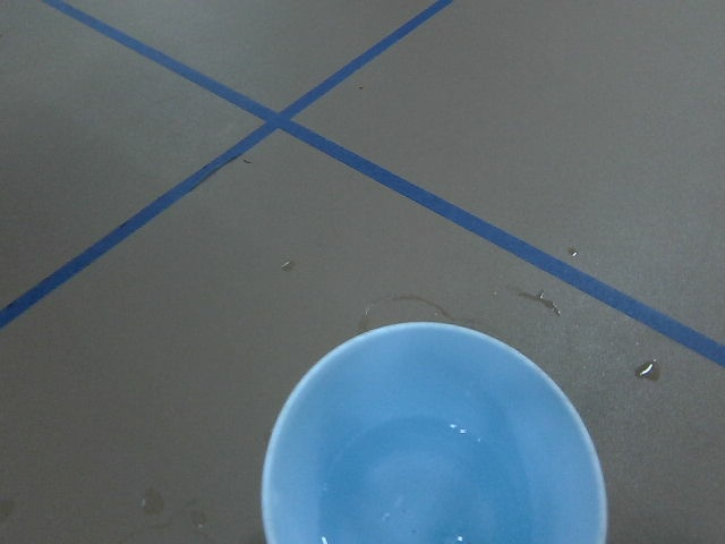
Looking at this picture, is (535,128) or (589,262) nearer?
(589,262)

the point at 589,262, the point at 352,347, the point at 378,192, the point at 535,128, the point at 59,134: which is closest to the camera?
the point at 352,347

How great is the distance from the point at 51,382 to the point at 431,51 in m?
0.303

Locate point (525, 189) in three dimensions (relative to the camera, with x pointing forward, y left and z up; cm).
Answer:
(28.1, -8.7, 4.3)

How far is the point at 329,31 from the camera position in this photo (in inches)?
15.13

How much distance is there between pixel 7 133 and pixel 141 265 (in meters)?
0.160

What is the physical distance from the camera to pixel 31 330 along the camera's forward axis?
0.244 metres

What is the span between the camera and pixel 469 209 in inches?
10.80

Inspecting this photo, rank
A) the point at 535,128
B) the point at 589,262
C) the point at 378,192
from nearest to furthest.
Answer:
the point at 589,262 < the point at 378,192 < the point at 535,128

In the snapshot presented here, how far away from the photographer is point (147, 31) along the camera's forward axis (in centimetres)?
39.8

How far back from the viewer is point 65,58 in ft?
1.254

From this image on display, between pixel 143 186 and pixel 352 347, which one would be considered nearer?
pixel 352 347

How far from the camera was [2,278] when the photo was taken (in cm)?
26.4

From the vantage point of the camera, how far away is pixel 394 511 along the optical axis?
17.7 cm

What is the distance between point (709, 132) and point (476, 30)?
0.552 feet

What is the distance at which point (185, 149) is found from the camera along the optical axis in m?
0.315

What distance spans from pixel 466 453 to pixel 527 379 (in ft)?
0.181

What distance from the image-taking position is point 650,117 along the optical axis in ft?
1.016

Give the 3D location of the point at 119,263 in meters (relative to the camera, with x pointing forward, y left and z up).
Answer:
(0.265, 0.124, 0.003)

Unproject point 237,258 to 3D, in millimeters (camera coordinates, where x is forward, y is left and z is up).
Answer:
(263, 63, 6)

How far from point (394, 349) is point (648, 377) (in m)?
0.130

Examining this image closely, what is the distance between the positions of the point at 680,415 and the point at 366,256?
14.9 centimetres

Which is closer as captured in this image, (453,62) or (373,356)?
(373,356)
